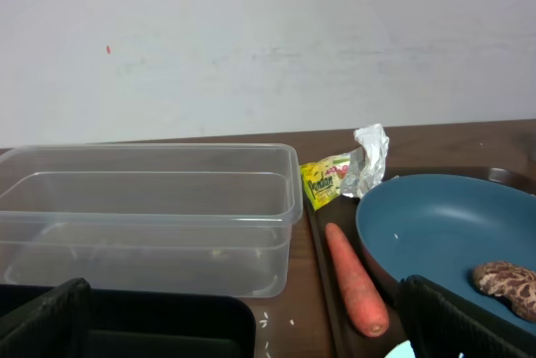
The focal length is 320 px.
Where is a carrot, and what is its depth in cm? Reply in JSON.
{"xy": [366, 308], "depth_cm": 24.3}
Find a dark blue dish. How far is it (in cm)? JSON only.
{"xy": [466, 222], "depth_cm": 34.9}
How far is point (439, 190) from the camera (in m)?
0.361
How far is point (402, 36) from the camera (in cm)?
54.0
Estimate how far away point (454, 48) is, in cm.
55.4
